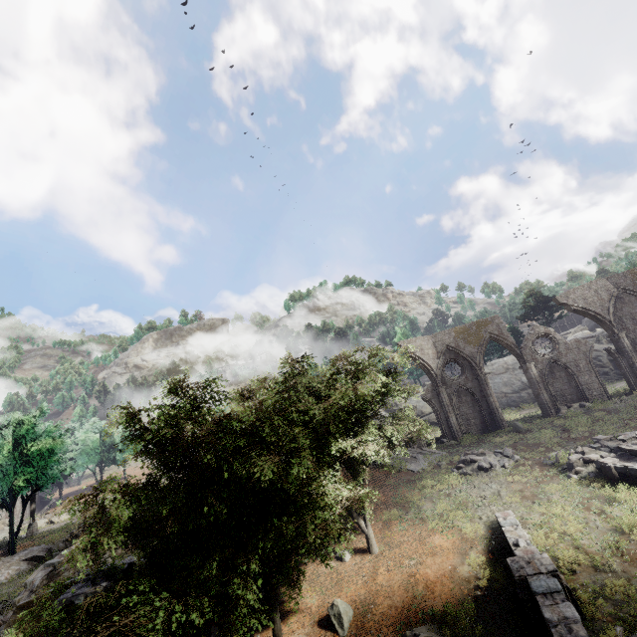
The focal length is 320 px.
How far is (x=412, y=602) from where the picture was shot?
12.0m

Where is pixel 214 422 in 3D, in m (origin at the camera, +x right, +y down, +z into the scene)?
(-2.42, 2.42, 7.40)

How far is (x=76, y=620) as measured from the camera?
23.1 feet

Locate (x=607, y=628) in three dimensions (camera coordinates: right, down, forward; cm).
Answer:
(833, 894, 918)

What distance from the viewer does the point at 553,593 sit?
891cm

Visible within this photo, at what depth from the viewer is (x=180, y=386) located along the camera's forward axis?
36.0 feet

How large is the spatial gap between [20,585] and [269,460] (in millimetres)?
25285

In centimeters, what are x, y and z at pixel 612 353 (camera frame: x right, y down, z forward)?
(2539, 305, 2750)

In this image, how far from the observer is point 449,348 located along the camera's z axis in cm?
3044

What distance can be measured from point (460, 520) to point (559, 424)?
14.0 metres

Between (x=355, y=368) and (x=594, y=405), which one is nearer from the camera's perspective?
(x=355, y=368)

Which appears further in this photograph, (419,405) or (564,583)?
(419,405)

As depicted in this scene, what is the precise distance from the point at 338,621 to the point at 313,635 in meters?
1.09

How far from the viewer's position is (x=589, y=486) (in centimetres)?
1580

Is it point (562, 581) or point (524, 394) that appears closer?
point (562, 581)

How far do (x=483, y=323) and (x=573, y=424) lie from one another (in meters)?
10.5

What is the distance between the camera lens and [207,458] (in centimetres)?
730

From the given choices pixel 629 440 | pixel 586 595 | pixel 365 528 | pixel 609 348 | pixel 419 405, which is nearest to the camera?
pixel 586 595

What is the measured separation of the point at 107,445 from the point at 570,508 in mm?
63321

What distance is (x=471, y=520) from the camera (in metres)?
15.9

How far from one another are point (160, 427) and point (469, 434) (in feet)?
84.2

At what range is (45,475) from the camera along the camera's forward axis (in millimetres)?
26125

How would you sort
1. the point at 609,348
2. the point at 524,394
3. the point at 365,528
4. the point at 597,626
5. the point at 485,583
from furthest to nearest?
the point at 524,394
the point at 609,348
the point at 365,528
the point at 485,583
the point at 597,626
